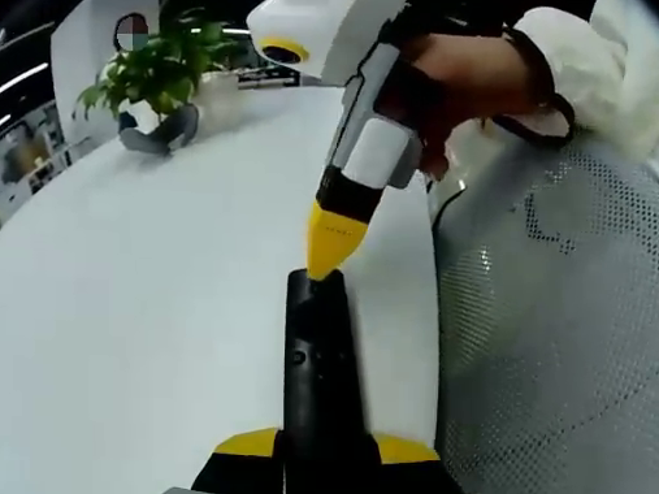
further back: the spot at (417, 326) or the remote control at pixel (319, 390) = spot at (417, 326)
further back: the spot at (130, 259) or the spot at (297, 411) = spot at (130, 259)
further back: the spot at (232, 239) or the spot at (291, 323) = spot at (232, 239)
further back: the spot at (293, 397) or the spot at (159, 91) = spot at (159, 91)
